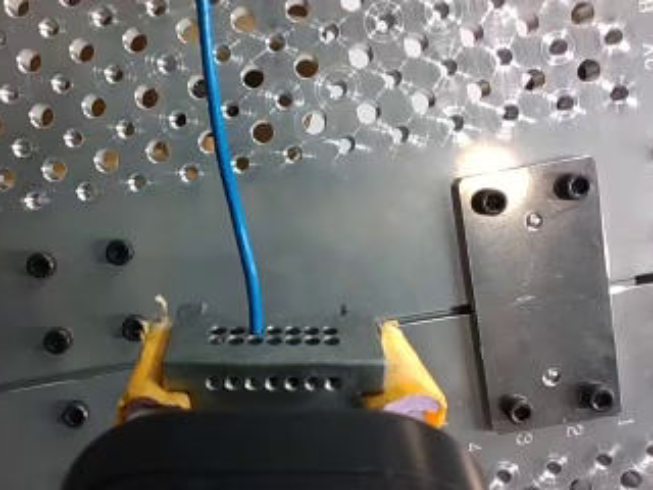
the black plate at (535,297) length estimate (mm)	99
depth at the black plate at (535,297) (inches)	9.1
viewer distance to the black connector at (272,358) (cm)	11.1
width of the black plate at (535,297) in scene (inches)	1.9
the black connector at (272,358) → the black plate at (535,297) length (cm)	15.6
